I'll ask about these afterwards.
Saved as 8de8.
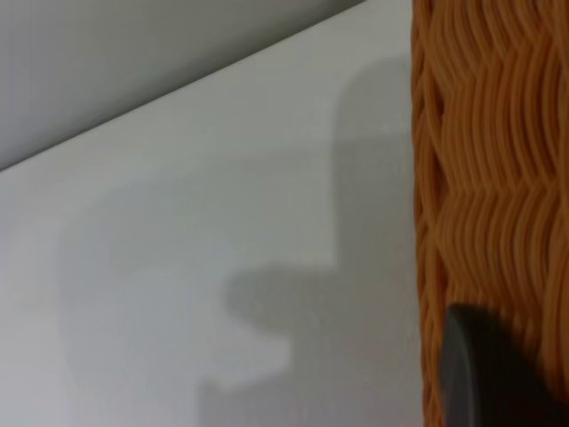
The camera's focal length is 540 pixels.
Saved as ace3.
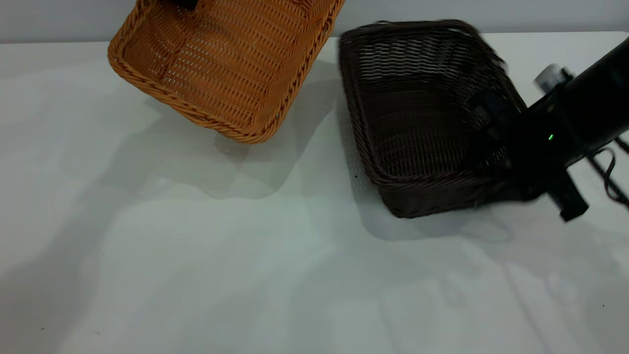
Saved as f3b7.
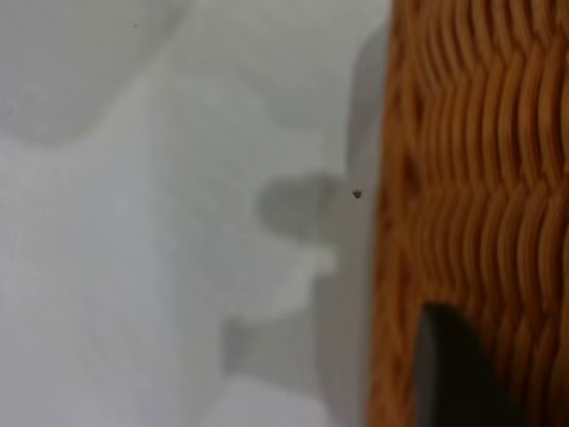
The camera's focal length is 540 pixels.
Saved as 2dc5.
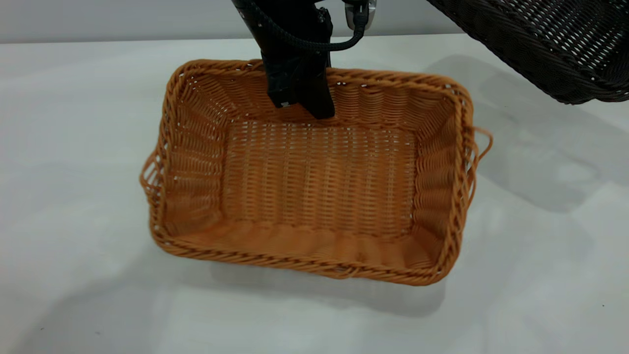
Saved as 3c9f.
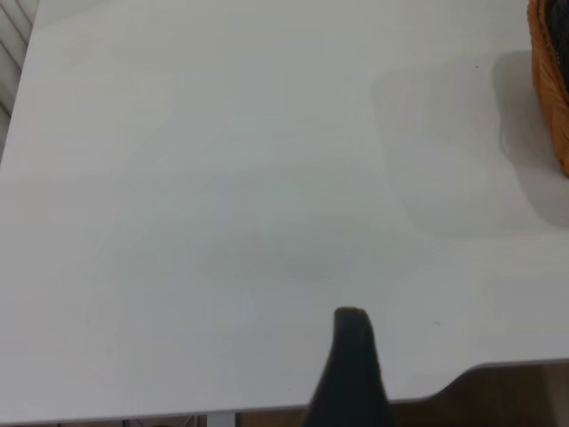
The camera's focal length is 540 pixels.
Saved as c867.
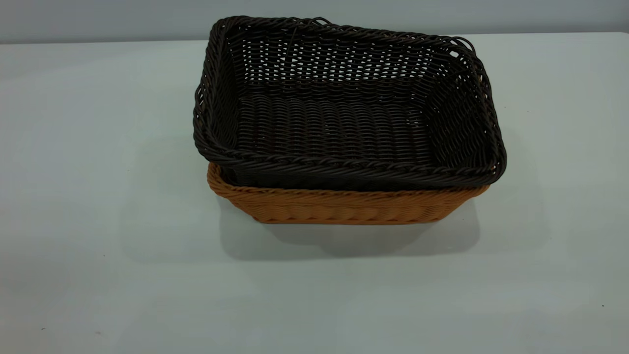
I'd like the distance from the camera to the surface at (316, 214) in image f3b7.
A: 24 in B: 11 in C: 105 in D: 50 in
B
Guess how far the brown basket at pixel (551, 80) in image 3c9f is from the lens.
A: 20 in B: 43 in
A
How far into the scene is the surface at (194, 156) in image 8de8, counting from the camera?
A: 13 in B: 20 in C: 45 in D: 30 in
A
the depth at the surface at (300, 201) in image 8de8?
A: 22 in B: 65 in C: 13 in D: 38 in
C
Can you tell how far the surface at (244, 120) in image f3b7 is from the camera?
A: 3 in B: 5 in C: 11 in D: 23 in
C
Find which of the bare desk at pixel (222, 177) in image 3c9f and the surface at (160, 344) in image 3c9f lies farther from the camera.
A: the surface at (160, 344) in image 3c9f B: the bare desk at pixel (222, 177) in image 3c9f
B
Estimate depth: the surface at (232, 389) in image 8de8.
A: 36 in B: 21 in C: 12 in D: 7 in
C
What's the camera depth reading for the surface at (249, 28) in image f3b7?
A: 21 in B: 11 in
B
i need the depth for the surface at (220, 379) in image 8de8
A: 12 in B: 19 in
A
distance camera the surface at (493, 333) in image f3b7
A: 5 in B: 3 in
A
